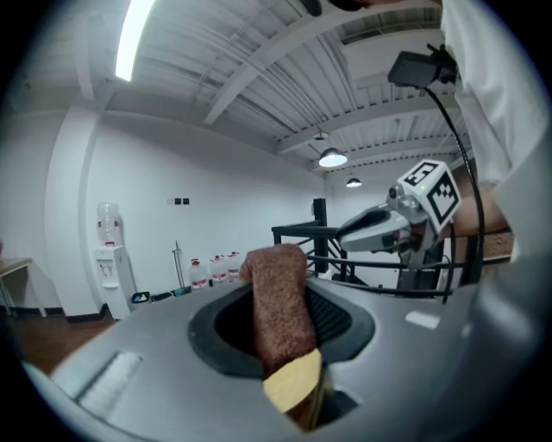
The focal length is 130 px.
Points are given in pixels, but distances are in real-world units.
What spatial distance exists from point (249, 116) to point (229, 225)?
6.188 feet

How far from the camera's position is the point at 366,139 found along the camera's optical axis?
2.543 meters

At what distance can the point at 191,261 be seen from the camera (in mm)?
1557

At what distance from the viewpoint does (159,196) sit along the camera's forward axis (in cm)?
126.9

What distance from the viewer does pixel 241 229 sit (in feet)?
7.110

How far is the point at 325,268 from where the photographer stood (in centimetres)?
170.5

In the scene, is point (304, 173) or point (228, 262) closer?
point (228, 262)

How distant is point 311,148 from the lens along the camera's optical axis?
3.106 metres

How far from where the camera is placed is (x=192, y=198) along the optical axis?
1.600m

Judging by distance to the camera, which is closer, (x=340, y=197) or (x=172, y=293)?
(x=172, y=293)

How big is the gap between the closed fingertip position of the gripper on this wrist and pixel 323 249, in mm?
1768

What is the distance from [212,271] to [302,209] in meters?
2.749

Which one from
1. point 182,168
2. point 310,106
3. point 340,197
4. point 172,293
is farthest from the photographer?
point 340,197

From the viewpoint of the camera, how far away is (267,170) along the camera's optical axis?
2.623m

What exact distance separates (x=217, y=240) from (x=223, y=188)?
810 mm

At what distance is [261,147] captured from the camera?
245.4 cm

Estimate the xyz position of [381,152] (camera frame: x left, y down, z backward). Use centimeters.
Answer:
(-280.4, -175.8, -268.7)

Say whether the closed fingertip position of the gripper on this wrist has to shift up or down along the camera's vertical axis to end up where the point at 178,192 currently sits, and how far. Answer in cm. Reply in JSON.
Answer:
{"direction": "up", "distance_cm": 38.5}

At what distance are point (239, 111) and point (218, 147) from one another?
0.684m

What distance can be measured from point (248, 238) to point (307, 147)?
2671 mm

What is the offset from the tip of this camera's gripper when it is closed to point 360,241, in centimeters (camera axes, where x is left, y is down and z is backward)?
(-9.5, -2.5, -3.3)

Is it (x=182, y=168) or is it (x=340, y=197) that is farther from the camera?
(x=340, y=197)

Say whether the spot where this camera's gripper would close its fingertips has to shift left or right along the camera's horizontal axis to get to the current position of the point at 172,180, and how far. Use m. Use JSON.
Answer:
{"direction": "left", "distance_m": 1.353}

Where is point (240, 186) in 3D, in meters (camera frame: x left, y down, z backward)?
(0.623, -0.556, -2.160)

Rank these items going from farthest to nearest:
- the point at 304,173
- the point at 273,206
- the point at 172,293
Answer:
the point at 304,173 > the point at 273,206 > the point at 172,293

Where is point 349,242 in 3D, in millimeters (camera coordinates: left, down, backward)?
(-94, 31, -152)

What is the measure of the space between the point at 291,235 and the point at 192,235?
140.0cm
